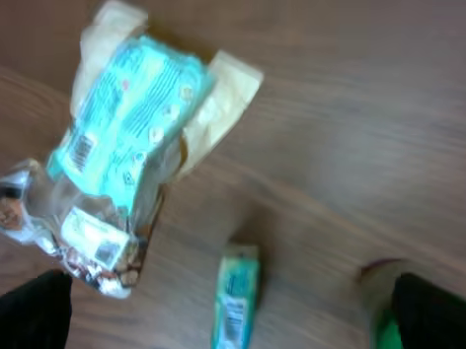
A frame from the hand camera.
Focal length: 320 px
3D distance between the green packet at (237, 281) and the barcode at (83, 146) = 6 inches
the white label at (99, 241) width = 2 inches
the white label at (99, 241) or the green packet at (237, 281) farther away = the white label
